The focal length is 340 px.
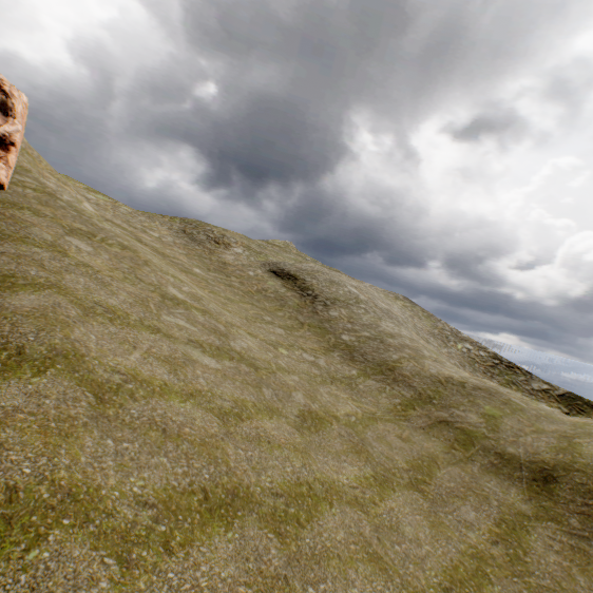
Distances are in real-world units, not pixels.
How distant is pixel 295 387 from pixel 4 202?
13135 millimetres

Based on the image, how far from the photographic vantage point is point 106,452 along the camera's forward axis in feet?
20.6

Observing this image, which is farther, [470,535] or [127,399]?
[470,535]

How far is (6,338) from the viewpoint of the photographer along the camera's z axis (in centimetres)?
715

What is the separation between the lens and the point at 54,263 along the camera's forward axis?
10856 mm

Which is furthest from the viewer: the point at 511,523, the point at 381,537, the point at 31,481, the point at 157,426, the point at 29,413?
the point at 511,523

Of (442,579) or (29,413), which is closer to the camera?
(29,413)

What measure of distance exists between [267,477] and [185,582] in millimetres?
3100

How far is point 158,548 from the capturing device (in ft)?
18.1

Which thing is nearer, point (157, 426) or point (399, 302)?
point (157, 426)

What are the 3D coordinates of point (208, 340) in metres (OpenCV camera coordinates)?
(-3.38, 1.70, 13.28)

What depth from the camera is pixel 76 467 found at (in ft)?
18.6

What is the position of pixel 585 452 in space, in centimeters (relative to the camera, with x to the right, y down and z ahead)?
(1172, 632, 1333)

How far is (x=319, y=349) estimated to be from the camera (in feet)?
68.6

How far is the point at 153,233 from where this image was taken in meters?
31.8

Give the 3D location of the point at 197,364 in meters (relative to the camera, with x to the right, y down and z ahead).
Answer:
(-3.16, 2.20, 11.11)

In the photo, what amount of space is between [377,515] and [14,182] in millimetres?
19244

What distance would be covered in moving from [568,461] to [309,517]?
38.0ft

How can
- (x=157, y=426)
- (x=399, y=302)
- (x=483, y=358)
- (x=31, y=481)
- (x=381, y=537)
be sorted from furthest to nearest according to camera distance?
1. (x=399, y=302)
2. (x=483, y=358)
3. (x=381, y=537)
4. (x=157, y=426)
5. (x=31, y=481)

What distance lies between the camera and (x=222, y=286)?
2506 centimetres

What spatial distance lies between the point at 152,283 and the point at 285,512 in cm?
1023

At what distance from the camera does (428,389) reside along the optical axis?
18364mm

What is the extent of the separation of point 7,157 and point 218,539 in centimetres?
1767
